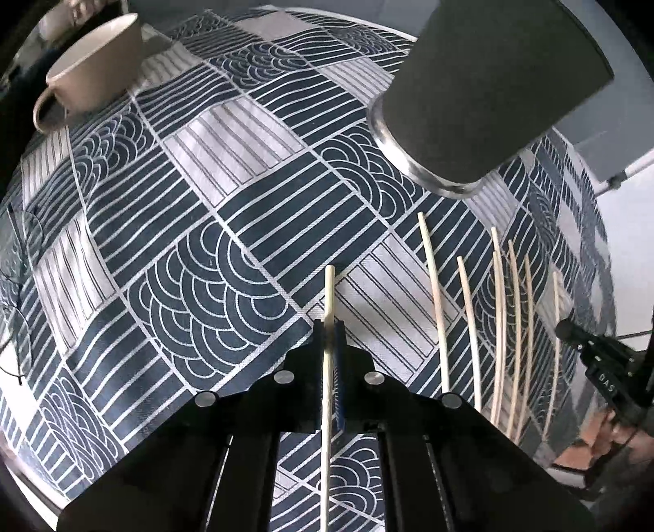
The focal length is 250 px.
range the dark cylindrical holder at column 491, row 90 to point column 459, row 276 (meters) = 0.122
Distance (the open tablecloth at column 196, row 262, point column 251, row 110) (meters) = 0.116
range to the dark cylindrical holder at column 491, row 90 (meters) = 0.084
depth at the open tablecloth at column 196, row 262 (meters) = 0.123
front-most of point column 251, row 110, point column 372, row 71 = point column 251, row 110
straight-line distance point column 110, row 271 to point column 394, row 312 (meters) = 0.171
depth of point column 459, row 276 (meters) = 0.157
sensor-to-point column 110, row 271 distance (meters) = 0.107
